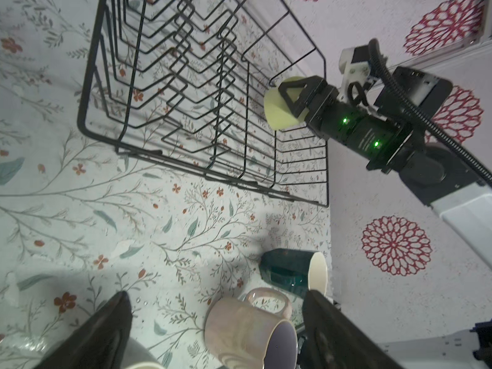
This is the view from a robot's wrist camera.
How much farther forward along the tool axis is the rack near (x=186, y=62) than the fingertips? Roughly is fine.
34 centimetres along the approach axis.
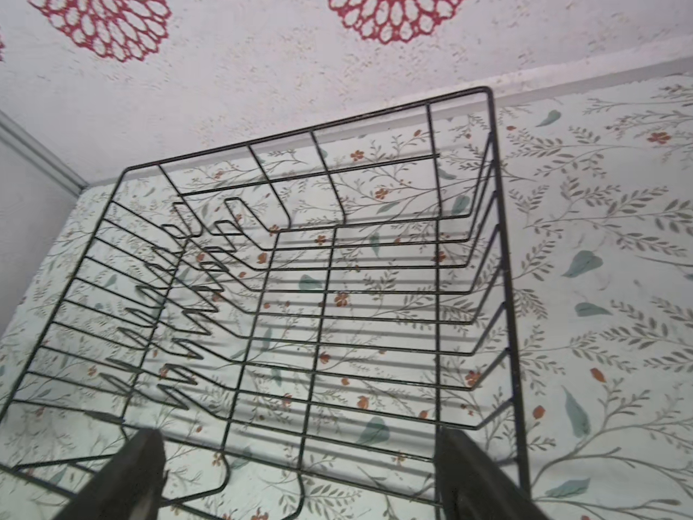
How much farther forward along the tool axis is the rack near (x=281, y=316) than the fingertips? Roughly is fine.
27 centimetres along the approach axis.
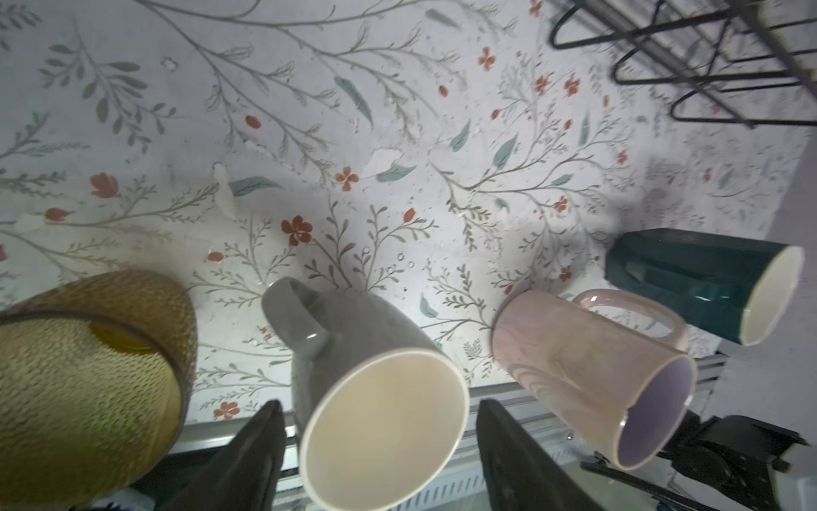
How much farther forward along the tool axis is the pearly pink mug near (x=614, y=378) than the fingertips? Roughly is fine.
7 centimetres along the approach axis.
